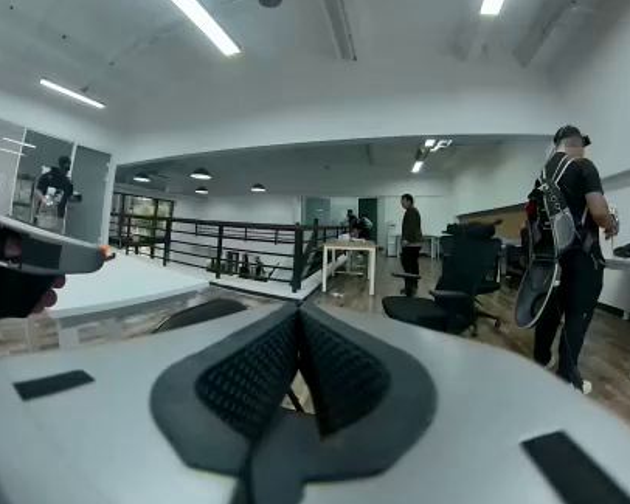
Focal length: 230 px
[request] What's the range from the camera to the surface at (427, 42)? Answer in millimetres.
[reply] Somewhere near 2172 mm.
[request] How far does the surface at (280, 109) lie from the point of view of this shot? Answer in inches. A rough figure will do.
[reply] It's 118 in away.
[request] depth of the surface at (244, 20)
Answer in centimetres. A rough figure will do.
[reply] Approximately 196 cm.
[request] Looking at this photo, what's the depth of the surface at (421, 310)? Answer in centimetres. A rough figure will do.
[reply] The surface at (421, 310) sits about 155 cm away.
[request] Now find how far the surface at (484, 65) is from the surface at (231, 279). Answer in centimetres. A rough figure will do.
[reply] Around 494 cm.
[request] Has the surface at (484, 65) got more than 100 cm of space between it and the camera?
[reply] Yes
